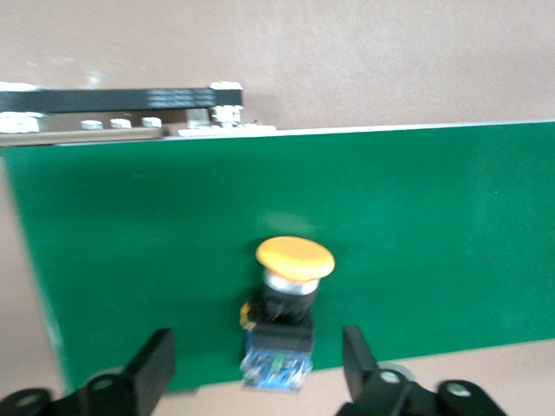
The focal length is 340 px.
Of the two, pixel (x=330, y=341) and the yellow-capped button at (x=290, y=303), the farther is pixel (x=330, y=341).
Pixel (x=462, y=87) is at a depth of 250 millimeters.
Between pixel (x=407, y=386) and pixel (x=277, y=364), the one more in the foreground is pixel (x=407, y=386).
Going straight from pixel (x=462, y=87) to pixel (x=209, y=243) covers 217 millimeters.
The distance of pixel (x=330, y=341) from the yellow-capped button at (x=290, y=303) is about 49 millimeters.
The distance from pixel (x=243, y=285) to pixel (x=277, y=364) is 46 millimeters.
The z-distance from the camera to pixel (x=465, y=230) is 200 millimeters.
